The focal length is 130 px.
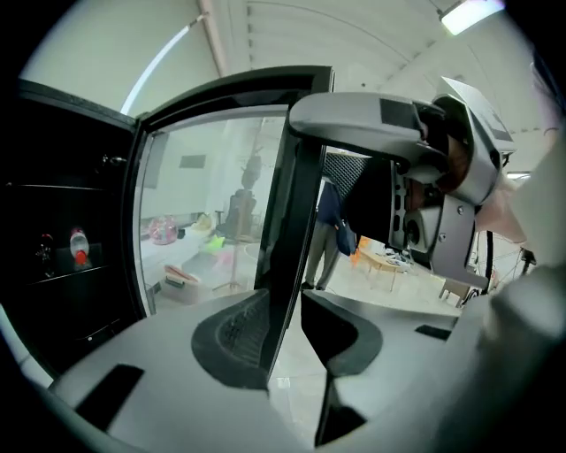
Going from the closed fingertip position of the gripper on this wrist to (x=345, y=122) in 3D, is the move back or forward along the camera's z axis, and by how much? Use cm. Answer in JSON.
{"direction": "back", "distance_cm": 5.4}

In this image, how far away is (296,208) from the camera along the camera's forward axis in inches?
4.10

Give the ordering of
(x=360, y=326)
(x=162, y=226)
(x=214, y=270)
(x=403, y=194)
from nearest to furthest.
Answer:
(x=360, y=326), (x=403, y=194), (x=162, y=226), (x=214, y=270)

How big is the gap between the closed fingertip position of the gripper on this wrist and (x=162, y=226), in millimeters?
1438

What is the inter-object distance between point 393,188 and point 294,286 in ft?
0.396

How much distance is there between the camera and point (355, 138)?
62 mm

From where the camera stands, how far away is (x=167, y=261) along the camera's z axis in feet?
3.369

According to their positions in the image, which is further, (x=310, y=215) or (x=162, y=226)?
(x=162, y=226)

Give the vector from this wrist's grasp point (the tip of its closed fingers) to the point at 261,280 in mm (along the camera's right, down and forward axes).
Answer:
(-29, -3, 2)

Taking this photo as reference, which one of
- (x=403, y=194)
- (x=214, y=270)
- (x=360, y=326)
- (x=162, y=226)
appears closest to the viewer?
(x=360, y=326)

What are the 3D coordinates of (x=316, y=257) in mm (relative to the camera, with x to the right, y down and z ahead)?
(375, 401, 1558)

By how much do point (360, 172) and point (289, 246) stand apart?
0.097 m

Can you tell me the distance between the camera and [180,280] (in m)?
0.823

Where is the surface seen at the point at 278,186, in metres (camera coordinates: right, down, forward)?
(-0.006, -0.031, 0.109)

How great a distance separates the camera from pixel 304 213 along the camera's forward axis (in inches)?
4.08

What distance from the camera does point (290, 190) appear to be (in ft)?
0.346

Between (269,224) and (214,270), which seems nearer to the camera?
(269,224)

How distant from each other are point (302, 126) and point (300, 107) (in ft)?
0.042

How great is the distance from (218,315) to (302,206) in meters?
0.094

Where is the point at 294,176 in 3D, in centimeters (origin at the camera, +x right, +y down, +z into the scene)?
(0.8, -3.8, 10.4)

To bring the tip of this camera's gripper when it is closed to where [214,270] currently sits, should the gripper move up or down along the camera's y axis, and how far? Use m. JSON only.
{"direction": "down", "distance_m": 0.441}

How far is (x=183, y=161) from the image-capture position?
120.5cm

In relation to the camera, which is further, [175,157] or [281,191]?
[175,157]

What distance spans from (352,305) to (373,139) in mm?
99

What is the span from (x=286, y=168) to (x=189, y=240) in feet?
5.670

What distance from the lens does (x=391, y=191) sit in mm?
98

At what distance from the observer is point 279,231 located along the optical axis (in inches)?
4.24
